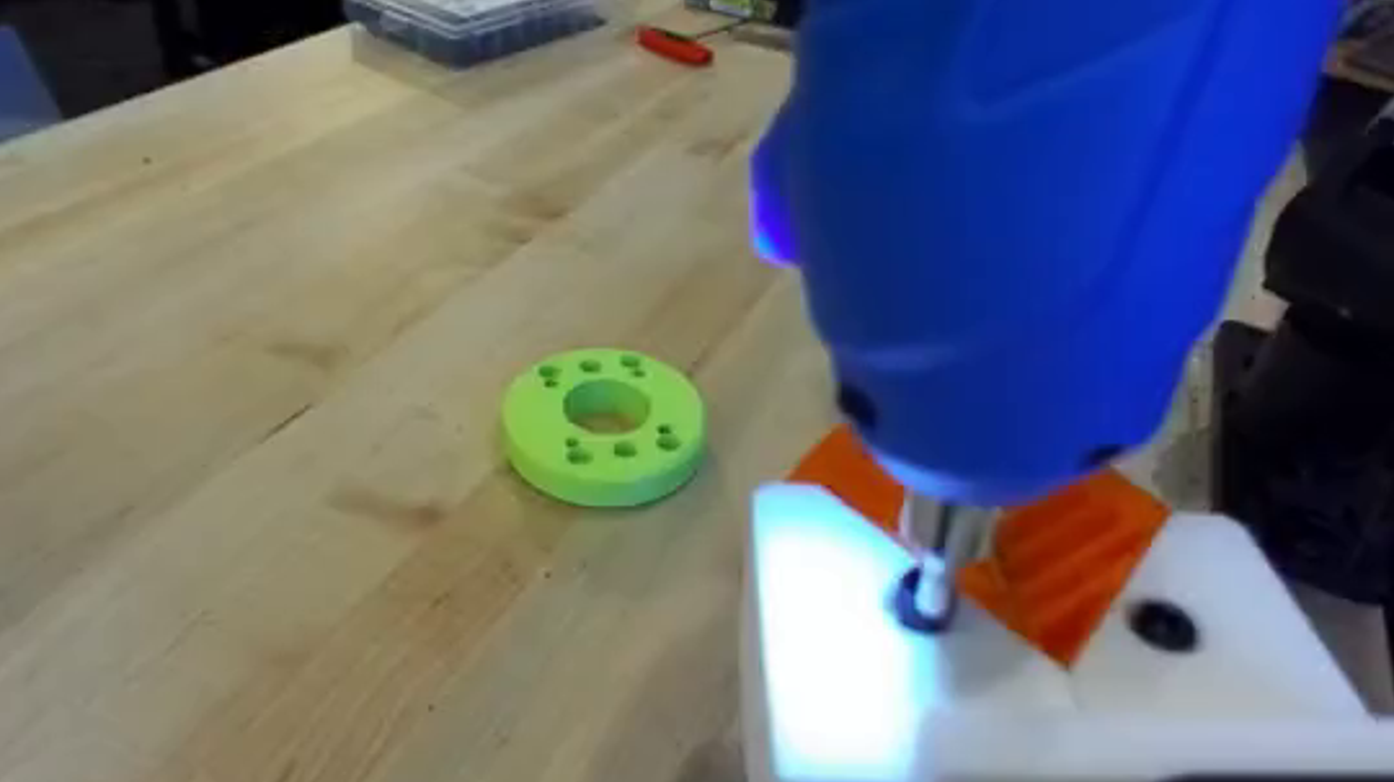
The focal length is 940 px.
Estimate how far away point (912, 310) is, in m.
0.082
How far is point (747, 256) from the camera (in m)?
0.565
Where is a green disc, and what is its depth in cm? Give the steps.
Position in the image: (600, 411)
Endpoints: (504, 428), (703, 428)
Apparent size = 703 - 504 = 199 px
Actual size ≈ 8.4 cm
Distance from the camera = focal length · actual size / apparent size = 940 · 8.4 / 199 = 39.7 cm
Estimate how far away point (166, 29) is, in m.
2.546
